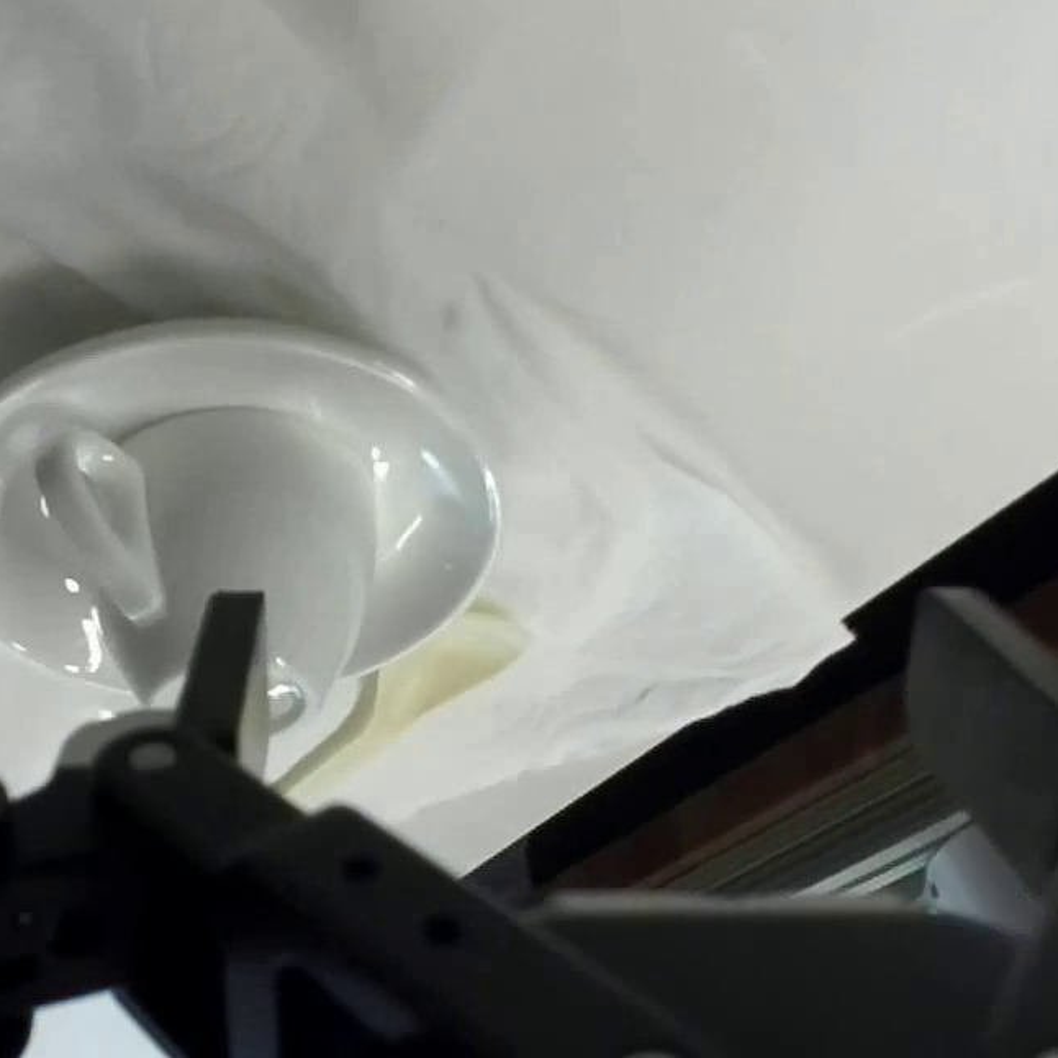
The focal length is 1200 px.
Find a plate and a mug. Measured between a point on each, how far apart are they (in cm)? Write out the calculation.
Plate: at (413, 444), depth ≈ 24.6 cm
Mug: at (253, 518), depth ≈ 22.5 cm
Gap in the image plane ≈ 3.4 cm
Depth gap = 24.6 − 22.5 = 2.1 cm
Distance = √(gap in the image plane² + depth gap²) = √(3.4² + 2.1²) = 4.0 cm
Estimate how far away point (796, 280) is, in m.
0.238
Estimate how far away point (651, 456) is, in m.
0.270
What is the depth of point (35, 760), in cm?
34.0
